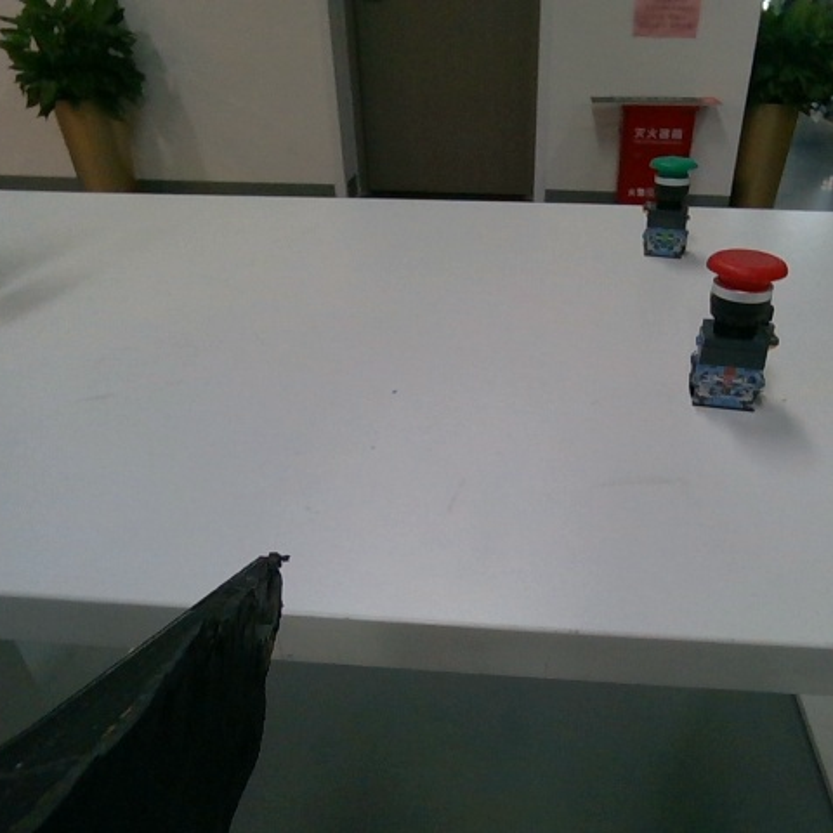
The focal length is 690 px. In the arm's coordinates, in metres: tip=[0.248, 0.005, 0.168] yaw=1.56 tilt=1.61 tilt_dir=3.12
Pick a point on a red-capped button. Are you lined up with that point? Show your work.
Red-capped button: pixel (747, 269)
Going straight down, the gripper lands: below the image
Gap right in the image ≈ 0.110 m
Gap up in the image ≈ 0.249 m
Image right, in the arm's axes = (cos(yaw), sin(yaw)) = (cos(1.56), sin(1.56)) = (0.011, 1.000)
Image up, in the arm's axes = (-sin(yaw), cos(yaw)) = (-1.000, 0.011)
Move = gap right · image right + gap up · image up = 0.110 · (0.011, 1.000) + 0.249 · (-1.000, 0.011) = (-0.248, 0.113) m
Target = tip + move = (0.248, 0.005) + (-0.248, 0.113) = (0.000, 0.118) m
Length of the move = √((-0.248)² + 0.113²) = 0.273 m
Lined up (within 0.02 m)? 0.273 ≥ 0.02, so no
